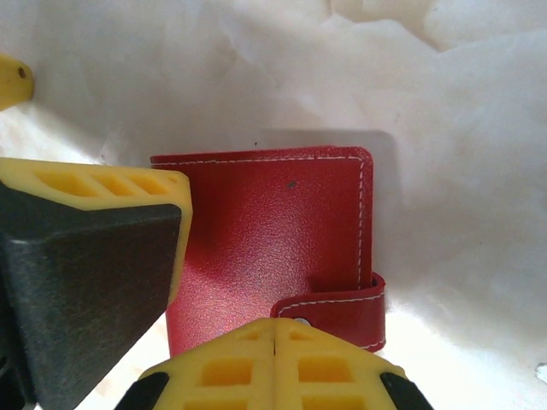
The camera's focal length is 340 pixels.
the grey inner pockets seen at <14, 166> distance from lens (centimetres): Grey inner pockets not found
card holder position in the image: <273, 221>
